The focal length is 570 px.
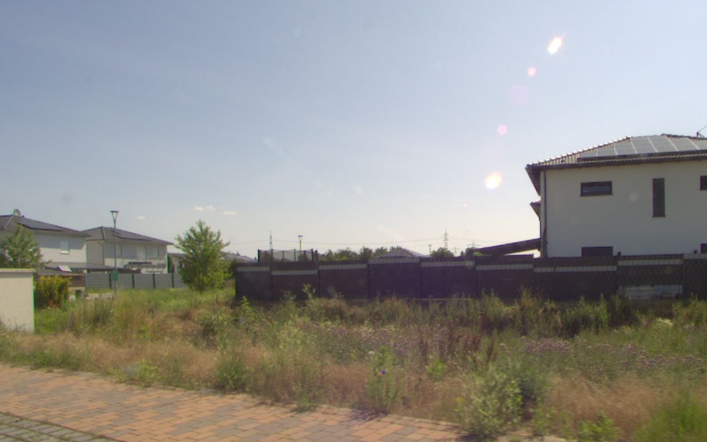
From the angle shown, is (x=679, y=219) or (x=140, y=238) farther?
(x=140, y=238)

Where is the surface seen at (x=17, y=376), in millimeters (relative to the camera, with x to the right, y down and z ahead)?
(-4900, 2218, 8843)

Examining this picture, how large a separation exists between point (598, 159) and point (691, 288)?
771 centimetres

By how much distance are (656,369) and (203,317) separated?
18517mm

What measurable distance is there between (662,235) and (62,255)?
55979 millimetres

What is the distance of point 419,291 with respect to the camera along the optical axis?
83.6 feet

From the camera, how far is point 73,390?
7613 mm

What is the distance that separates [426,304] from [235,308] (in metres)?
9.12

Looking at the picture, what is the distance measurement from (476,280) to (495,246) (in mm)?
4306

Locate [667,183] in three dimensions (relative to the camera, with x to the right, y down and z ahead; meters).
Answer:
(14.45, -1.69, 25.24)

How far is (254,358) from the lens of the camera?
8.30 m

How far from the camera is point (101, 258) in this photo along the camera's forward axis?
69662 mm

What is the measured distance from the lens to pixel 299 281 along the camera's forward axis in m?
28.0

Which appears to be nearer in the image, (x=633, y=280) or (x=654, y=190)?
(x=633, y=280)

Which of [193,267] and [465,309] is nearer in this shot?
[465,309]

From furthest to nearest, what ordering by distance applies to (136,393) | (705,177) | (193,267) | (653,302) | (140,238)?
(140,238) → (193,267) → (705,177) → (653,302) → (136,393)

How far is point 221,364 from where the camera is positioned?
23.9ft

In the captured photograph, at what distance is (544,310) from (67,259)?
175 feet

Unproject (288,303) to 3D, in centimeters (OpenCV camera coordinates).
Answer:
(-296, 368, 2666)

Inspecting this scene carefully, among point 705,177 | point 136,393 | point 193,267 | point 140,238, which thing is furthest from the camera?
point 140,238

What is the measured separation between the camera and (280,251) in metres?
28.9

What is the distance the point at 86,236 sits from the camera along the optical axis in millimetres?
63692

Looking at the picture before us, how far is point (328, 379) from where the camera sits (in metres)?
6.73
